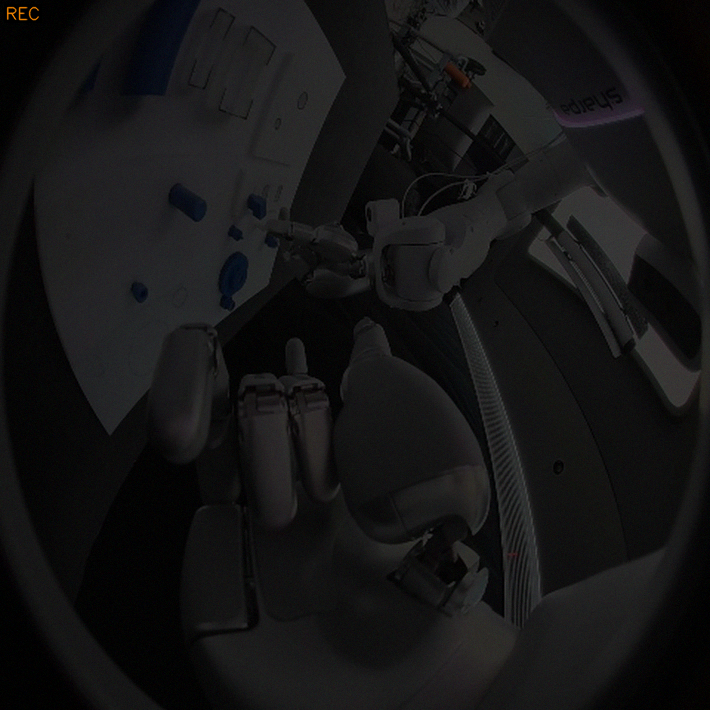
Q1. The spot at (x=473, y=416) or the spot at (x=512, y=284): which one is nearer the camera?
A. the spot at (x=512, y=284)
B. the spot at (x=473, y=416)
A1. B. the spot at (x=473, y=416)

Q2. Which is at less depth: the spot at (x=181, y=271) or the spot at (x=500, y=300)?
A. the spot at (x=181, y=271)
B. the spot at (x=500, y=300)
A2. A. the spot at (x=181, y=271)

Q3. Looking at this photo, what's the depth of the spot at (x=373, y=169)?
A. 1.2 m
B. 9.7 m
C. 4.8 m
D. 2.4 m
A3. A. 1.2 m

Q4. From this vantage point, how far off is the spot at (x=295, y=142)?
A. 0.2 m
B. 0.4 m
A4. A. 0.2 m

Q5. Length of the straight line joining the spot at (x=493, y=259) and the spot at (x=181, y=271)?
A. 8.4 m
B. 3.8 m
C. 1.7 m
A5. B. 3.8 m

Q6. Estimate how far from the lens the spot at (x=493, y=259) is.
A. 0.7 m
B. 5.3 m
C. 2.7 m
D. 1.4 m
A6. C. 2.7 m

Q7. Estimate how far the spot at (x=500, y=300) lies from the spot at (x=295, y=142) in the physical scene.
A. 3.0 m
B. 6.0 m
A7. A. 3.0 m

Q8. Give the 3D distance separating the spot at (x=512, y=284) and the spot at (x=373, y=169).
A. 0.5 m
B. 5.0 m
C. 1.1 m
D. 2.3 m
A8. D. 2.3 m

